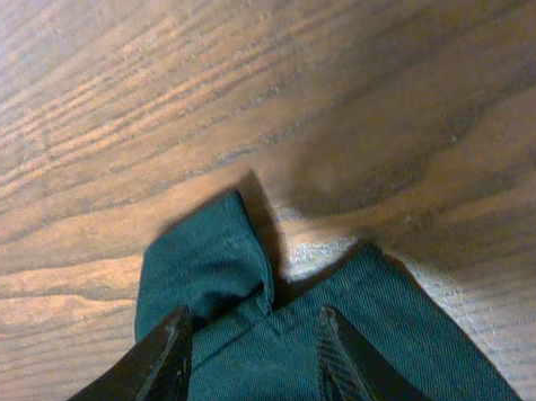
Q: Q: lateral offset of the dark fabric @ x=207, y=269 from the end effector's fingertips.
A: That's 20 mm left.
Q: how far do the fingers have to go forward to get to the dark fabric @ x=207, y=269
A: Approximately 56 mm.
